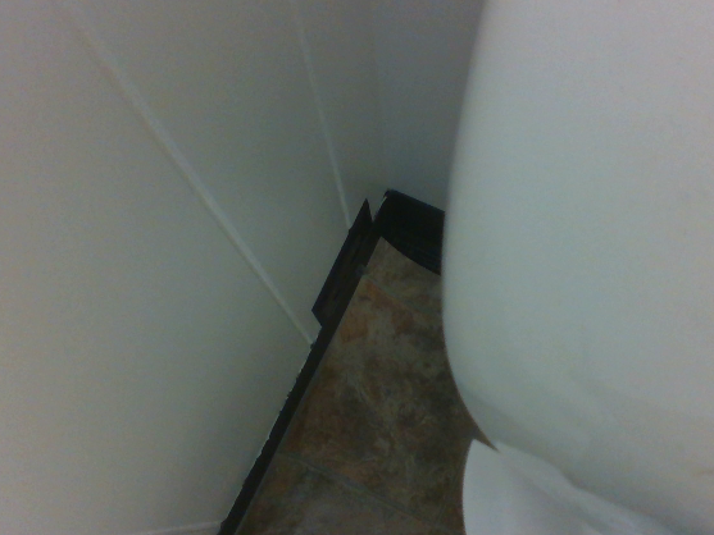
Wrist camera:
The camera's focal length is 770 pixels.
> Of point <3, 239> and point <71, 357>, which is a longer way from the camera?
point <71, 357>
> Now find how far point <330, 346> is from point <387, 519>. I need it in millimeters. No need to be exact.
190 mm
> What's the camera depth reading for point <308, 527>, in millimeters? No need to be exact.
797 mm
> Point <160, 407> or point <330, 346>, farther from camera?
point <330, 346>
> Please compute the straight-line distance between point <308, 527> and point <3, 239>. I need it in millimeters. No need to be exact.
576 mm
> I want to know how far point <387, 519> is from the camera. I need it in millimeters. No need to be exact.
796 mm
